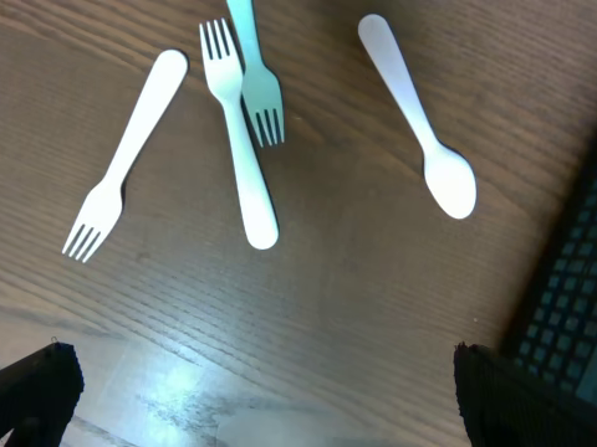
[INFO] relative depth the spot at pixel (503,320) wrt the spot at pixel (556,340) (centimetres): 4.6
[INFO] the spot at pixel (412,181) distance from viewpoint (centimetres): 29.9
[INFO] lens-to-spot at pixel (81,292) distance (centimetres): 27.2
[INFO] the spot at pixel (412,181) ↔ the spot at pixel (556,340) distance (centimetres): 13.3
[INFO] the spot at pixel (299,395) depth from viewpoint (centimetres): 28.8
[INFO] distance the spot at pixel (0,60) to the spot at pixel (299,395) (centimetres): 32.1
